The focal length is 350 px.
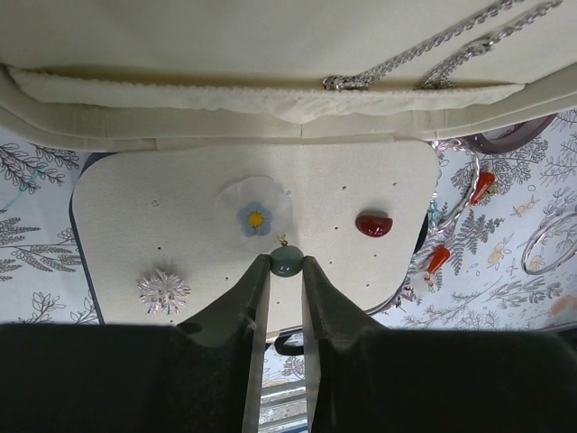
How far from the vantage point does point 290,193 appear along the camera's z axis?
0.143 meters

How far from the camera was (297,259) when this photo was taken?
0.459 feet

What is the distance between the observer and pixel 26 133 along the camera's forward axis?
0.295 ft

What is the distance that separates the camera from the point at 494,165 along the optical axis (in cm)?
22.4

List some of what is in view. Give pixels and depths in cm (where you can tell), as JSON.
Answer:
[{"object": "small green bead earring", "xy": [287, 262], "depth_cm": 13.9}, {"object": "wire hoop", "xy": [550, 244]}, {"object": "red bead", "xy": [374, 225], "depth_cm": 16.1}, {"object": "blue flower stud", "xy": [257, 217], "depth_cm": 14.2}, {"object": "silver starburst", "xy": [163, 290], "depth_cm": 14.6}]

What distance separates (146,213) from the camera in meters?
0.128

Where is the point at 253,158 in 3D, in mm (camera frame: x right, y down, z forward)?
(-14, -23, 130)

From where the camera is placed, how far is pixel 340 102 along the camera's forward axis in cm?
11.5

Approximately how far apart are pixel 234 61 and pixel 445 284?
0.821 feet

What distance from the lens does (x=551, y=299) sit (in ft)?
1.149

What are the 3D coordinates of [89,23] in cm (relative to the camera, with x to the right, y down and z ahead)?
(-3.7, -3.6, 6.4)

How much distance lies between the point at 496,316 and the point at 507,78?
0.285 m

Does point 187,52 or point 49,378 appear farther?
point 187,52

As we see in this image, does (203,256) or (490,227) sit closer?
(203,256)

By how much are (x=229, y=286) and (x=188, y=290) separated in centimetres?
1.8

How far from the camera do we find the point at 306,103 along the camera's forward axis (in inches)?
4.41

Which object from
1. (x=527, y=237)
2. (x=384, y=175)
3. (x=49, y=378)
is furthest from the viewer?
(x=527, y=237)

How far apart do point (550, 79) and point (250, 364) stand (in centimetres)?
12.5
